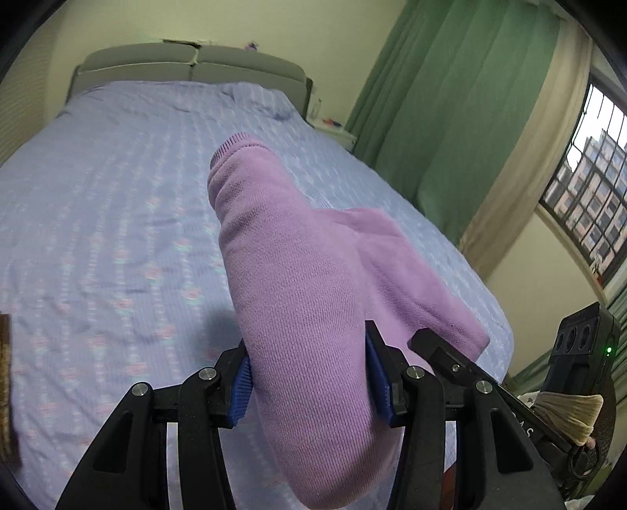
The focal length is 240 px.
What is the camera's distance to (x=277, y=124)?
0.94 meters

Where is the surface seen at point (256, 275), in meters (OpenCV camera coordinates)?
(-0.025, 0.004, 0.112)

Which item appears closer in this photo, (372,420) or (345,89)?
(372,420)

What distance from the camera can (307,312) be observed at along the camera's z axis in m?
0.10

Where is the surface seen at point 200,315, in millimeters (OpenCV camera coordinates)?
(-137, 61, 279)

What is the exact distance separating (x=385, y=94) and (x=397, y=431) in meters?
2.25

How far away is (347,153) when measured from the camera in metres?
1.05

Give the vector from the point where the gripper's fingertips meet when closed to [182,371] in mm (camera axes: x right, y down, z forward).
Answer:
(-141, 81, 92)

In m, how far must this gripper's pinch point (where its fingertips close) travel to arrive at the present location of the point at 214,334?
0.19

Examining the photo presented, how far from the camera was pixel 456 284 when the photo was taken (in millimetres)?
594

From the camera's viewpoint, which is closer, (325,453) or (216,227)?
(325,453)

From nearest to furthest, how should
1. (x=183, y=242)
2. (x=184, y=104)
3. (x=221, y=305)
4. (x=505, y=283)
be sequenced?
1. (x=221, y=305)
2. (x=183, y=242)
3. (x=184, y=104)
4. (x=505, y=283)

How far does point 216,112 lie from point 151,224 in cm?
83.9

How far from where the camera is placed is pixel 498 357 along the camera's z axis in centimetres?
47.6

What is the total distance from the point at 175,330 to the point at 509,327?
926 mm

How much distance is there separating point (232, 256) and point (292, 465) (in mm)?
107

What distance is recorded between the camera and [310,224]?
0.407ft

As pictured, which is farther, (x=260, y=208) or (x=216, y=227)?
(x=216, y=227)

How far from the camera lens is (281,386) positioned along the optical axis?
88 mm

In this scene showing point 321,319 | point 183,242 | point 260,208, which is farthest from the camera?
point 183,242

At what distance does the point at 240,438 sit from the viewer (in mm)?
205

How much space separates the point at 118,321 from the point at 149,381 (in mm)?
91

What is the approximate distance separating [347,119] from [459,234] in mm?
1603

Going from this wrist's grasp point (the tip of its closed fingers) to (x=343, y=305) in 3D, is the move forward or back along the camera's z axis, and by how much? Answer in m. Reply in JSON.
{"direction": "back", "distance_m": 0.026}

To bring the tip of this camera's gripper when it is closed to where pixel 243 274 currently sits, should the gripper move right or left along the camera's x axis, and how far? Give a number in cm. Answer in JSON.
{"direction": "left", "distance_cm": 3.2}

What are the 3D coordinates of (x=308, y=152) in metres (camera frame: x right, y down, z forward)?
(-0.003, -0.434, 0.840)

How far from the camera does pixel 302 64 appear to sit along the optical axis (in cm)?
152.2
